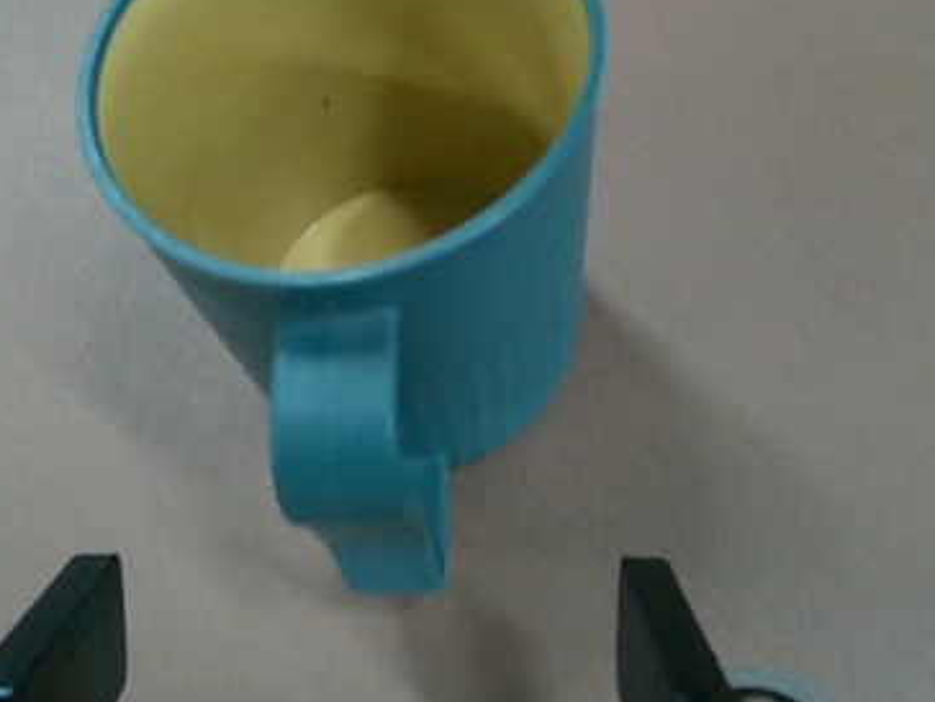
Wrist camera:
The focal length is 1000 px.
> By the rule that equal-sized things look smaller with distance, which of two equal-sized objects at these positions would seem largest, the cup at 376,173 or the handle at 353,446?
the handle
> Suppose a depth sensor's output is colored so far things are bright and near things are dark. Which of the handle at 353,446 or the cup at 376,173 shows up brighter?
the cup
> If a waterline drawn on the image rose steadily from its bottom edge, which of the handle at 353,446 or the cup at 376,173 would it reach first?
the handle
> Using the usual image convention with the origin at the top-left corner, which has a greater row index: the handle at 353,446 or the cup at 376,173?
the handle
